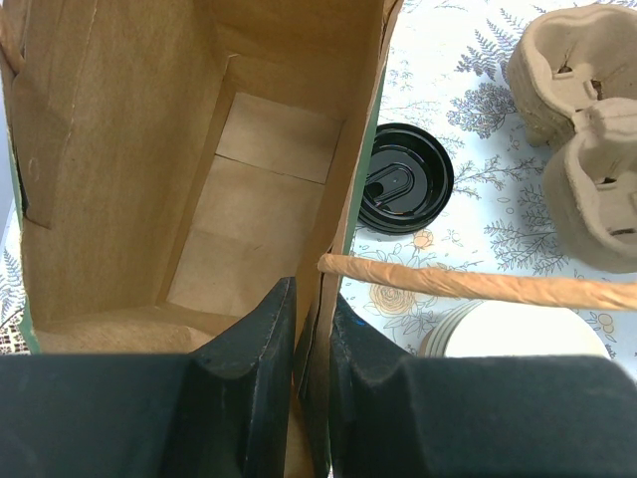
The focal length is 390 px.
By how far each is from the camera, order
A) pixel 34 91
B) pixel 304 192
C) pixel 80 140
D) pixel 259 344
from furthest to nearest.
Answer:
pixel 304 192, pixel 80 140, pixel 34 91, pixel 259 344

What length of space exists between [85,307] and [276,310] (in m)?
0.12

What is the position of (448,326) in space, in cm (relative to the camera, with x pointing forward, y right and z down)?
(23.0, 8.1, 4.9)

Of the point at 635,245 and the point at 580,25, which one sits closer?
the point at 635,245

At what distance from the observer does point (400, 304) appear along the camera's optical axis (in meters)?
0.34

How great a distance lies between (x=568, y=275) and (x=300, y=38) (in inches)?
11.63

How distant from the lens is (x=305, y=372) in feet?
0.39

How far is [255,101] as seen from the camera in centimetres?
32.0

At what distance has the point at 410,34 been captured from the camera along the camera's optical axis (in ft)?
1.31

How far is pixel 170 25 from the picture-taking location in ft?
0.66

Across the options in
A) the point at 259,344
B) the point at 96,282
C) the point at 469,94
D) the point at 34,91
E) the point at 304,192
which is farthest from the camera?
the point at 469,94

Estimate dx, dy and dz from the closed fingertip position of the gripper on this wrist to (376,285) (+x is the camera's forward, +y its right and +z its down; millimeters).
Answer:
(196, 60, 20)

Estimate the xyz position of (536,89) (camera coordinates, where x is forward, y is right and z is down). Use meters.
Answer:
(0.298, 0.175, -0.118)

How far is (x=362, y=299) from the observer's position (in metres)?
0.34

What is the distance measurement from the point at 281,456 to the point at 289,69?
0.25 metres

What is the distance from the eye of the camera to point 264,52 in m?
0.26

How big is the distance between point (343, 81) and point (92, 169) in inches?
6.63

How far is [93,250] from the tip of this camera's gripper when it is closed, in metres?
0.10

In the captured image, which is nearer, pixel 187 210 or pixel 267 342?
pixel 267 342

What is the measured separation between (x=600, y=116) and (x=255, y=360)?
33.4 centimetres

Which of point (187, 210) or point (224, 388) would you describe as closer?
point (224, 388)

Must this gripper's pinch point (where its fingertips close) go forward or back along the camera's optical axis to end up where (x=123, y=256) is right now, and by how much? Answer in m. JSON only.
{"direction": "forward", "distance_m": 0.061}

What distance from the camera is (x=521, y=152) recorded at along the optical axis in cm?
36.3

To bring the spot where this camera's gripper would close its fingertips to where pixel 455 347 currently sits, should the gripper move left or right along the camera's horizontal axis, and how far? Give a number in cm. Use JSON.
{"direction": "right", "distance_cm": 7.9}

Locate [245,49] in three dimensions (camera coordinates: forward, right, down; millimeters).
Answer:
(263, -44, -131)

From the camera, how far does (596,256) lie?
27.5 cm

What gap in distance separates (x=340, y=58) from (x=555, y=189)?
0.613 ft
